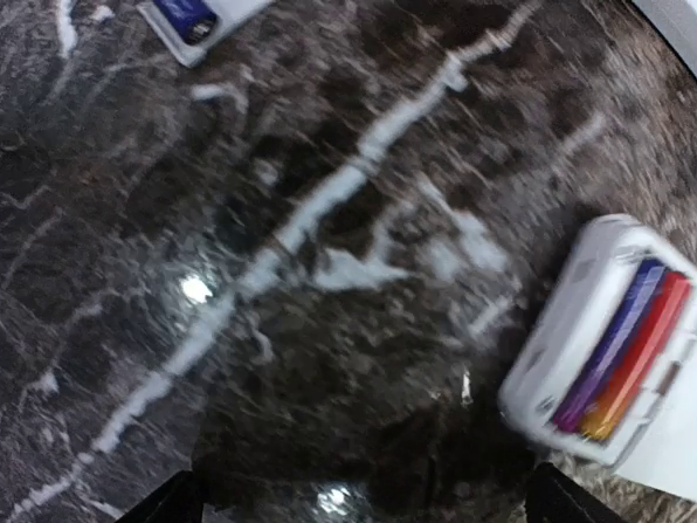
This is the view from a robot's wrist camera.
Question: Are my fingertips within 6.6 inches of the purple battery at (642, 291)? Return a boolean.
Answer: True

